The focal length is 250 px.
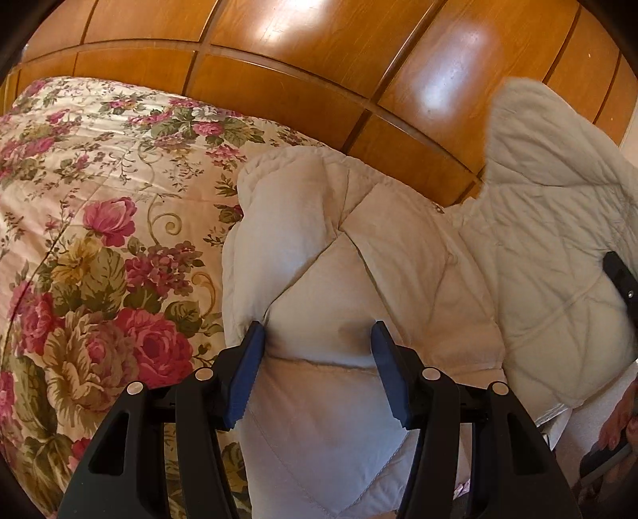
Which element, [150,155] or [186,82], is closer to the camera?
[150,155]

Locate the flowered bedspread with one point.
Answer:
(80, 200)

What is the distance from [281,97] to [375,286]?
1.552ft

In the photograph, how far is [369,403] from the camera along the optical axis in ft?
0.338

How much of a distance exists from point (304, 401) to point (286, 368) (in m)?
0.018

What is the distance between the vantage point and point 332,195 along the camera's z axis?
0.484ft

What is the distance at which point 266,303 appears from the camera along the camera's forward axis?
4.49 inches

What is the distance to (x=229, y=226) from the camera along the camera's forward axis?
0.221m

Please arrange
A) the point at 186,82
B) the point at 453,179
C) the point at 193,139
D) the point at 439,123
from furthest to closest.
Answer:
the point at 453,179 > the point at 439,123 > the point at 186,82 > the point at 193,139

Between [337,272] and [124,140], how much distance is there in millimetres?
346

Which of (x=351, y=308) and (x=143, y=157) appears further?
(x=143, y=157)

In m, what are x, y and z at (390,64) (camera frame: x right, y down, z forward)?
(0.150, -0.422, 0.369)

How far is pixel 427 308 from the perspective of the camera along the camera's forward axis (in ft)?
0.457

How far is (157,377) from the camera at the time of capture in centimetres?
10.7

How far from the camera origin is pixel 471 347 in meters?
0.132

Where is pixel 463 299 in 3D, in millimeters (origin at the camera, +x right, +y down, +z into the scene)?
(105, 24, 154)

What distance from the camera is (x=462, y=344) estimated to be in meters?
0.133

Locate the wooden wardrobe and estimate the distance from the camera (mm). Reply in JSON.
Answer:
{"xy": [319, 72], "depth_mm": 384}

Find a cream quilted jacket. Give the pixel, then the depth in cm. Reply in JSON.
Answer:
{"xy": [359, 280], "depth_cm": 12.5}

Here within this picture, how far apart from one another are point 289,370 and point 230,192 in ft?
0.694
